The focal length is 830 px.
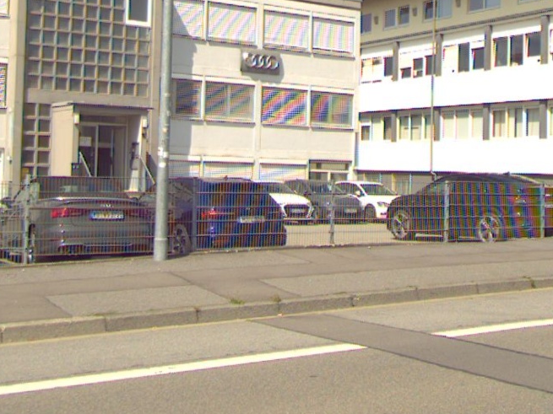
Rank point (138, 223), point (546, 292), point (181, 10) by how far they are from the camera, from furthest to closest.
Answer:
point (181, 10) → point (138, 223) → point (546, 292)

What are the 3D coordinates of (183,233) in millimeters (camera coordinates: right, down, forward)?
(-1575, 407, 13955)

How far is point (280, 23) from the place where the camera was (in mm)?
34066

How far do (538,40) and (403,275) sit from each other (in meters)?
31.0

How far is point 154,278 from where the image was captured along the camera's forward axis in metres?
9.86

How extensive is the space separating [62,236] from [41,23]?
1778cm

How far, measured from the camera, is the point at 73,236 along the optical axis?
11744 mm

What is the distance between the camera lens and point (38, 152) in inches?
1106

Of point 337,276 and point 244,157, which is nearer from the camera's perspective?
point 337,276

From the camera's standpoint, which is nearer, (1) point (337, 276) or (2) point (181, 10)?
(1) point (337, 276)

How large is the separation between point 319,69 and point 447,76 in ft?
35.4

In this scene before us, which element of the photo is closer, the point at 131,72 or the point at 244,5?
the point at 131,72

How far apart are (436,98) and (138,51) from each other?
63.0 feet

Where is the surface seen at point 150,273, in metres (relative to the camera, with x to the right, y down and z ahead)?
(-1.53, 0.76, 10.09)

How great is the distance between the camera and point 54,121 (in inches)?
1076

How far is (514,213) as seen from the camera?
17.8 meters

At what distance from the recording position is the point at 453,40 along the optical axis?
43.6 meters

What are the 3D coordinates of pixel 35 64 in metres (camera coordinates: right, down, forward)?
(-8.20, -4.66, 27.64)

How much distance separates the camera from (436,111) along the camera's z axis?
146 feet

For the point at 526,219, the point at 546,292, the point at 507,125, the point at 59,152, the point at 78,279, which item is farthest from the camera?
the point at 507,125

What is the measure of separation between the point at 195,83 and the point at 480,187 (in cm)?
1868

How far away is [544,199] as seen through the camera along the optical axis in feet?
59.6

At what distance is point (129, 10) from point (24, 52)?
17.0 feet
